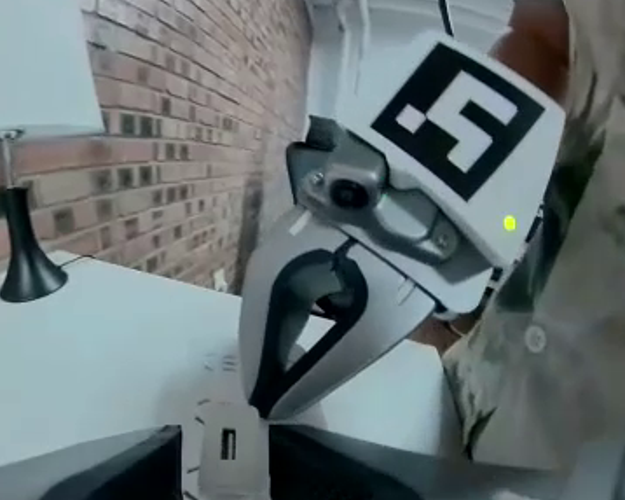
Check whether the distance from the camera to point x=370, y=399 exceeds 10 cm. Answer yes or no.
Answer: Yes.
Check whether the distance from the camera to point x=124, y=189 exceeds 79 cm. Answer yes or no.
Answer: No.
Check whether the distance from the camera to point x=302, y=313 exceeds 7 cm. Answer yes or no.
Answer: Yes.
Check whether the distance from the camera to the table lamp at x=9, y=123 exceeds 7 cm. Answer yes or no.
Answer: Yes.
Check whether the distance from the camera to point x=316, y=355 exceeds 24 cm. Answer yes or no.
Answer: No.
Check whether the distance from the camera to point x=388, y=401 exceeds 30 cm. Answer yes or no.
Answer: No.
